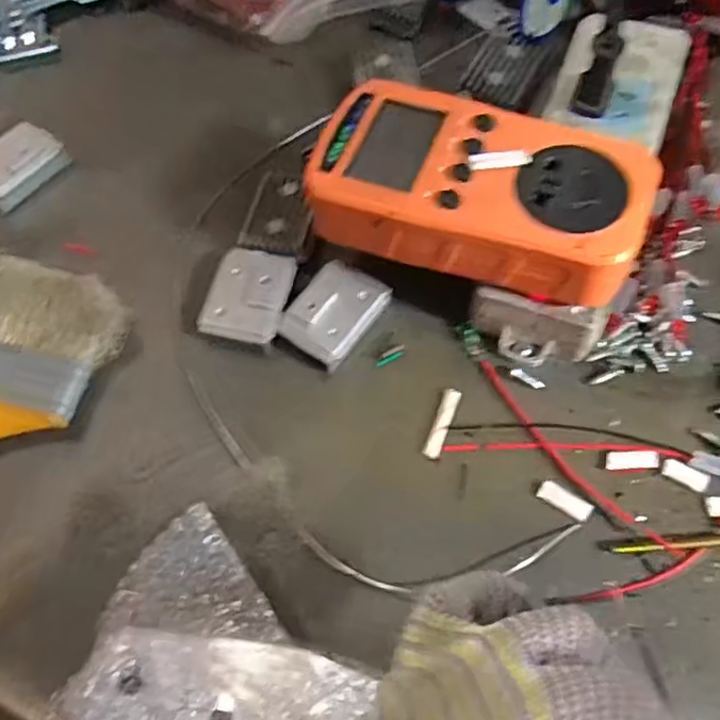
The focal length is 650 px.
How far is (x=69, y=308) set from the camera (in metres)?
0.28

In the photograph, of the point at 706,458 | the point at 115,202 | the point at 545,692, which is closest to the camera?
the point at 545,692

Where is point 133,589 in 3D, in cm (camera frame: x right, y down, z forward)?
(-7.8, 7.9, 22.4)

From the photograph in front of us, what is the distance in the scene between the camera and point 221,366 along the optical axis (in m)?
0.29

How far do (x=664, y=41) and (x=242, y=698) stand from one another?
351 millimetres

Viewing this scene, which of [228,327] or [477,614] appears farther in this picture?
[228,327]

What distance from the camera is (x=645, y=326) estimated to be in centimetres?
28.6

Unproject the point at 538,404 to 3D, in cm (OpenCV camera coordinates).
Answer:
(7.5, 1.9, 27.6)

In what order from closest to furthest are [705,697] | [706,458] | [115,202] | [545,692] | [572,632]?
[545,692]
[572,632]
[705,697]
[706,458]
[115,202]

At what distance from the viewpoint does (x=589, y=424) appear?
0.893 feet

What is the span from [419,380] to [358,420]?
0.104 feet

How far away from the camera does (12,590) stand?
24.9cm

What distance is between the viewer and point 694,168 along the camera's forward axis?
12.71 inches

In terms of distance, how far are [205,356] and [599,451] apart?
174mm

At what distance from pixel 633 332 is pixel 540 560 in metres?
0.11

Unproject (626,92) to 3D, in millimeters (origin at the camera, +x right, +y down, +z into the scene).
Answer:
(127, -127, 311)

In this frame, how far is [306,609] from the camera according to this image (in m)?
0.24

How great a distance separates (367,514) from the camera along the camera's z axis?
0.26 metres

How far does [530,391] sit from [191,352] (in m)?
0.15

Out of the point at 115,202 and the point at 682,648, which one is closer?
the point at 682,648

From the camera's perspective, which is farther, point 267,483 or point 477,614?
point 267,483

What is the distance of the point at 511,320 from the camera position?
0.901 ft

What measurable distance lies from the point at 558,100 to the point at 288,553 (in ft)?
0.79
